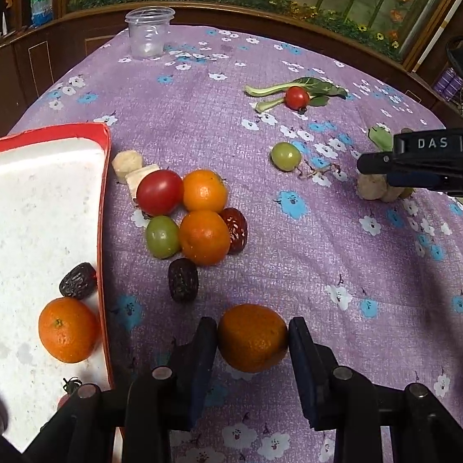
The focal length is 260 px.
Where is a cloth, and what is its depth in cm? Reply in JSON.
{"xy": [348, 256], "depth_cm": 20.9}
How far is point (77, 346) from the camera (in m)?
0.105
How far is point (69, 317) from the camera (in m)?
0.107
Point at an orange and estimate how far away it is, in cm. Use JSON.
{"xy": [252, 338], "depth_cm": 11.0}
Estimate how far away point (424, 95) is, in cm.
100.5
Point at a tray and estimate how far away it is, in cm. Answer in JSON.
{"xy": [62, 218], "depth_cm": 15.3}
